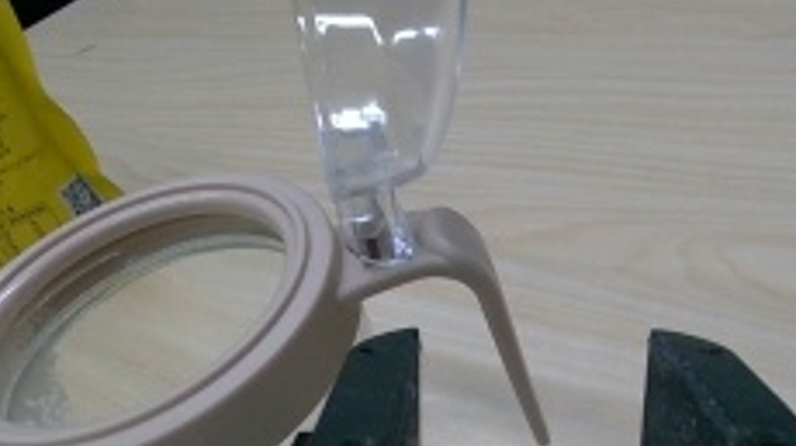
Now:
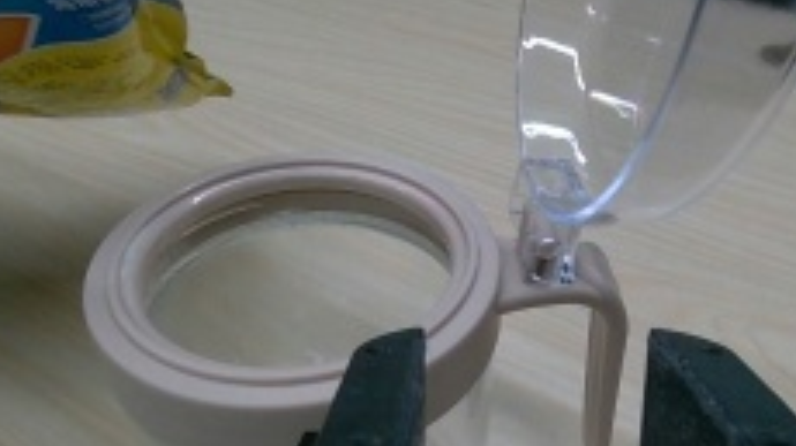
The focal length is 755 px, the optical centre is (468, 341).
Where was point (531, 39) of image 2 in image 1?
[314, 19]
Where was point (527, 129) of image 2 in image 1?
[320, 110]
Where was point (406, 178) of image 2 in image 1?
[247, 187]
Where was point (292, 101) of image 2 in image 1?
[237, 130]
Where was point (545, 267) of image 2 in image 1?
[377, 247]
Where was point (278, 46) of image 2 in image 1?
[221, 78]
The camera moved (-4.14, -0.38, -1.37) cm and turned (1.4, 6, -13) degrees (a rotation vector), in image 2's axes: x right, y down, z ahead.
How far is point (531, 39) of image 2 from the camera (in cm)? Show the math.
In image 1: (314, 19)
Lens distortion: small
Corrected for the turn = (314, 19) rotated by (-1.4, -6, 13) degrees = (309, -2)
Parallax in x = 309 − 531 = -222 px
Pixels from centre = 309 − 468 = -159 px
Depth = (focal length × move right − pixels from centre × move ahead) ÷ parallax = (755 × (-4.14) − (-159) × (-1.37)) ÷ (-222) = (-3125.7 − 217.83) ÷ (-222) = -3343.53 ÷ (-222) = 15.1 cm
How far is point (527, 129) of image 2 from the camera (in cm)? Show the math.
In image 1: (320, 110)
Lens distortion: small
Corrected for the turn = (320, 110) rotated by (-1.4, -6, 13) degrees = (293, 88)
Parallax in x = 293 − 527 = -234 px
Pixels from centre = 293 − 468 = -175 px
Depth = (focal length × move right − pixels from centre × move ahead) ÷ parallax = (755 × (-4.14) − (-175) × (-1.37)) ÷ (-234) = (-3125.7 − 239.75) ÷ (-234) = -3365.45 ÷ (-234) = 14.4 cm
